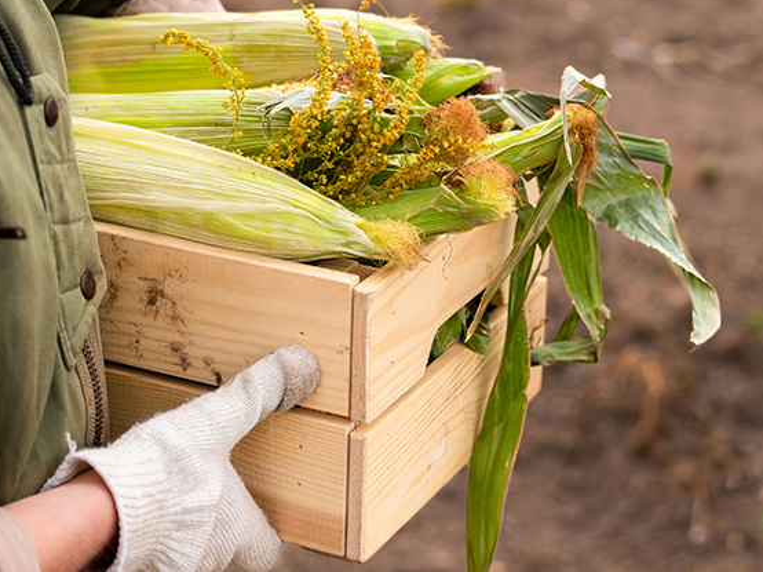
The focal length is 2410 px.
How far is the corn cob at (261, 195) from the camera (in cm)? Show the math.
Opposite edges: (79, 165), (420, 241)
True span ~ 19.4 cm
Apparent span = sqrt((420 - 79)**2 + (241 - 165)**2) = 349 px
Depth = focal length * true span / apparent span = 2410 * 19.4 / 349 = 134.0 cm
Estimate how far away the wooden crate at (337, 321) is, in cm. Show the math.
Opposite edges: (99, 250), (510, 245)
True span ~ 22.7 cm
Apparent span = sqrt((510 - 99)**2 + (250 - 245)**2) = 411 px
Depth = focal length * true span / apparent span = 2410 * 22.7 / 411 = 133.1 cm
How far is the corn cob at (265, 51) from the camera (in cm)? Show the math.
Opposite edges: (64, 54), (432, 47)
True span ~ 22.9 cm
Apparent span = sqrt((432 - 64)**2 + (54 - 47)**2) = 368 px
Depth = focal length * true span / apparent span = 2410 * 22.9 / 368 = 150.0 cm
